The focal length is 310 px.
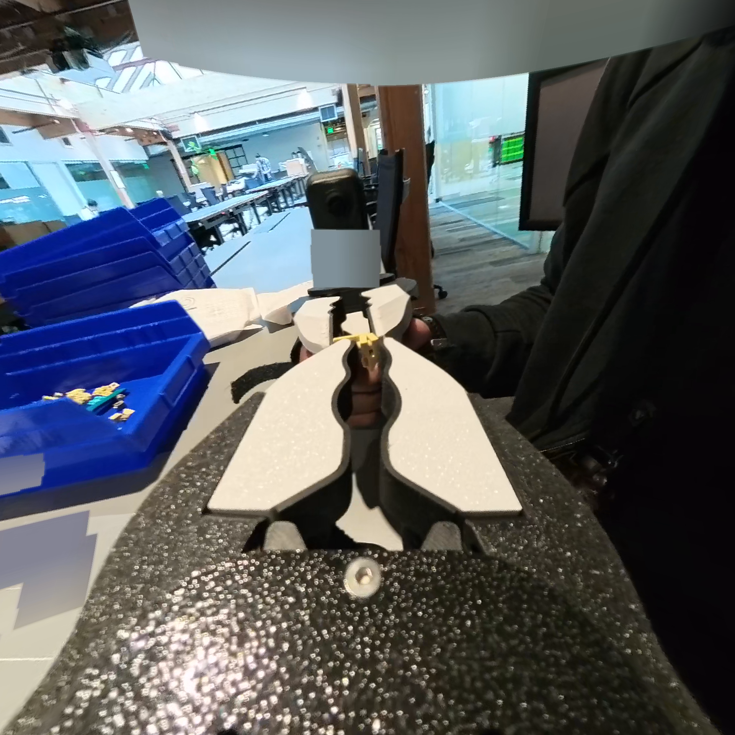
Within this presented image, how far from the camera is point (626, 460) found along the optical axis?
189mm

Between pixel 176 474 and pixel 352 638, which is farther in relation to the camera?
pixel 176 474

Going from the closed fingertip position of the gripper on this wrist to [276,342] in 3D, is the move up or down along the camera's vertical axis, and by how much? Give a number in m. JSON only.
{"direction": "up", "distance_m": 0.029}

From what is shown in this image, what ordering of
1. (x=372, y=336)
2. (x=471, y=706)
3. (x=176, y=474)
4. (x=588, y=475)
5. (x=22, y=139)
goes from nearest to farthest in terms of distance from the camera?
(x=471, y=706)
(x=176, y=474)
(x=372, y=336)
(x=588, y=475)
(x=22, y=139)

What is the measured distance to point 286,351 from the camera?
45.6cm

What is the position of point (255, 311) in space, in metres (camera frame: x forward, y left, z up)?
(0.534, 0.193, 0.096)

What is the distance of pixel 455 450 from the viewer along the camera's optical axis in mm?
76

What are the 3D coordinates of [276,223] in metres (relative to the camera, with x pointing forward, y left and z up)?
(1.935, 0.570, 0.902)

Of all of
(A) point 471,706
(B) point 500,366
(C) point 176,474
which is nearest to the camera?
(A) point 471,706

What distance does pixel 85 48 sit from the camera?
13.025 ft

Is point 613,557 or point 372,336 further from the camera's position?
point 372,336

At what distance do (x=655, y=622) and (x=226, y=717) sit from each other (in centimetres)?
22.9

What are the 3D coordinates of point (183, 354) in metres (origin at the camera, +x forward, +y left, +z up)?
(0.389, 0.232, 0.017)

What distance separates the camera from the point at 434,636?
43 millimetres

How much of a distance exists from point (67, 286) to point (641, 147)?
795mm

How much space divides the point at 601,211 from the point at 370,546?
0.279 meters

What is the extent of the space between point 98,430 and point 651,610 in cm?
40.3

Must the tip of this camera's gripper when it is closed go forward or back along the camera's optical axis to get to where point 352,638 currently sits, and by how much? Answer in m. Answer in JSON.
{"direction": "back", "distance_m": 0.100}

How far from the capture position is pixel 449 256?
123.30 inches

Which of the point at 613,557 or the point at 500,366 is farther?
the point at 500,366

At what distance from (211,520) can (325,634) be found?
0.103 ft

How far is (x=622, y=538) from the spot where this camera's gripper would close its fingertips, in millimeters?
196

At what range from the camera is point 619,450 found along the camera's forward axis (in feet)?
0.636

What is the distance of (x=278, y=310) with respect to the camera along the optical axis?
0.507 metres

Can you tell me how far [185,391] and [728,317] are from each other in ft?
1.504

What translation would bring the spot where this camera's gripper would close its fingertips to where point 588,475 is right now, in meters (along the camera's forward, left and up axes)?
(0.072, -0.154, -0.086)

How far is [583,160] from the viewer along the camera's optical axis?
0.793 feet
